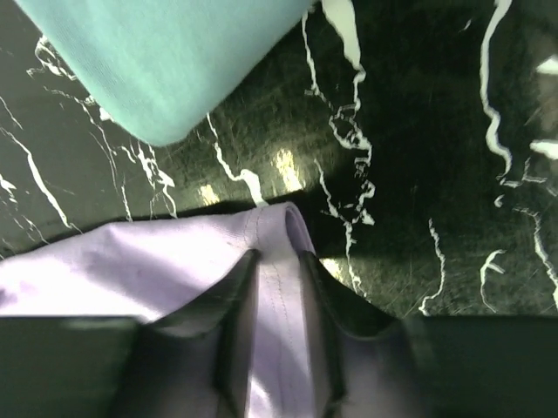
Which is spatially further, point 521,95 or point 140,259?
point 140,259

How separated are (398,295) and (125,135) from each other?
0.147 meters

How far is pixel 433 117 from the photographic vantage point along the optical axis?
0.365 feet

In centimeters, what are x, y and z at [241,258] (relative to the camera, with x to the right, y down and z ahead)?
(-1.6, 1.8, 13.3)

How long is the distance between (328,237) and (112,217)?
128 mm

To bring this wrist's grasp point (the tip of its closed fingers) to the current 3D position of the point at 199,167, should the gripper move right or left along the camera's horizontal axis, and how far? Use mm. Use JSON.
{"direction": "left", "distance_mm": 36}

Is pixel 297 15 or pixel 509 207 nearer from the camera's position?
pixel 297 15

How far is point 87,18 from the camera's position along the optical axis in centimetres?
9.5

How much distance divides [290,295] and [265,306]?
0.014 meters

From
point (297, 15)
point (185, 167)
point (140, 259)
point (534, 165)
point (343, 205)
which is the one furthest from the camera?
point (140, 259)

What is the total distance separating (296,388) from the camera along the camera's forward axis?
0.516 ft

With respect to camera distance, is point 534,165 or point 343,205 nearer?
point 534,165

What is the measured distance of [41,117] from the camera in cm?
18.2

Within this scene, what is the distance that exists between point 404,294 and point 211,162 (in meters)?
0.101

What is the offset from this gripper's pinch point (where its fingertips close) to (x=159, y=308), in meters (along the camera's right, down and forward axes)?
(-0.061, 0.030, 0.025)

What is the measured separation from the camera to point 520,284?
12.4 centimetres

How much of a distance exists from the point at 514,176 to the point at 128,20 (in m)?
0.124

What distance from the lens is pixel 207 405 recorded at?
0.063 m

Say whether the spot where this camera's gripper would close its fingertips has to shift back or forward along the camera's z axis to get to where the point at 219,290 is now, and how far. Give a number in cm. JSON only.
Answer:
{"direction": "back", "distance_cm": 5.2}

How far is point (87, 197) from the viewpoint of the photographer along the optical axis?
19.6 cm

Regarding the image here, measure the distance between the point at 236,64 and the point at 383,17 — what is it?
5.0cm

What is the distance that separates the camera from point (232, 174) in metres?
0.151

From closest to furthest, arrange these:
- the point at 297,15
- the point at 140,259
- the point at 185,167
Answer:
1. the point at 297,15
2. the point at 185,167
3. the point at 140,259

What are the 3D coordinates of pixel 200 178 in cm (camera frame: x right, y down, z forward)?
(-3.8, -1.6, 15.8)

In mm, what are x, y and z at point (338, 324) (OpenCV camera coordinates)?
(12, 23, 70)

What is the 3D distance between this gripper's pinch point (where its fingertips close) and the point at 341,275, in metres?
0.029

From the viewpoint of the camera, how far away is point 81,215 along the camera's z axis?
0.673 feet
